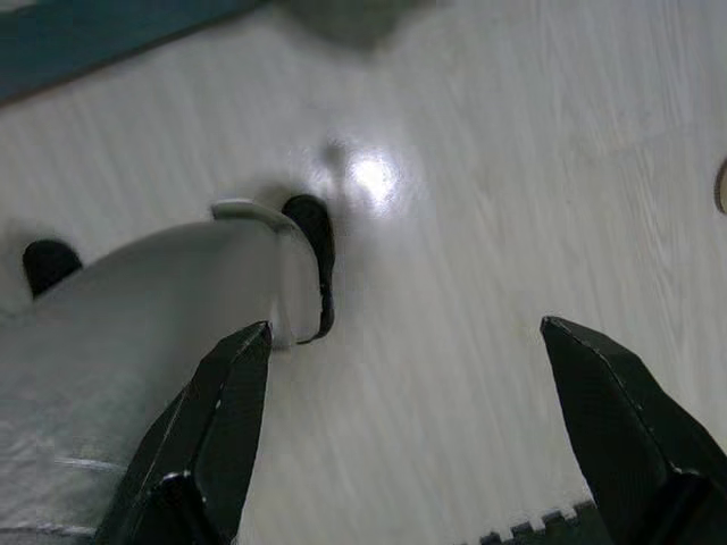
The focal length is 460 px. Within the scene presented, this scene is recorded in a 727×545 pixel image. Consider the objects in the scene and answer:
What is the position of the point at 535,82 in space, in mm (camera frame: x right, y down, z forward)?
(217, -233, 589)

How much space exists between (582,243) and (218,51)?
0.530 m

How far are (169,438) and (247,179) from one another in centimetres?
53.9

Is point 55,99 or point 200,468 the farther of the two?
point 55,99

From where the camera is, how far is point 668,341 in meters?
0.669

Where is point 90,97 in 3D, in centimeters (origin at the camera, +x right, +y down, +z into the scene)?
(-32.6, -19.6, 53.9)

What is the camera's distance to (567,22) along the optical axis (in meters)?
0.574

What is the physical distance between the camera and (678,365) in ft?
2.217

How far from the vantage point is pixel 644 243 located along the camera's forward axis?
63.3 centimetres

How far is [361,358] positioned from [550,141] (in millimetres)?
390

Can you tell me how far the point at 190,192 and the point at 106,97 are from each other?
0.143 m

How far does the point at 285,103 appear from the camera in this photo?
56.7 cm

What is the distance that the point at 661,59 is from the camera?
1.931 feet

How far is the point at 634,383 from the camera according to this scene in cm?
8.1

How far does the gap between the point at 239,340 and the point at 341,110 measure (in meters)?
0.522

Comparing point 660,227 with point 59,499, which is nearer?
point 59,499

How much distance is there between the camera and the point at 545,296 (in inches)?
25.38

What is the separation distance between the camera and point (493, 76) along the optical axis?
1.901ft

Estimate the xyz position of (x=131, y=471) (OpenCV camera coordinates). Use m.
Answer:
(-0.036, 0.032, 0.070)

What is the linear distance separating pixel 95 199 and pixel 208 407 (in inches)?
22.77

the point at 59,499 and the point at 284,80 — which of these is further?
the point at 284,80
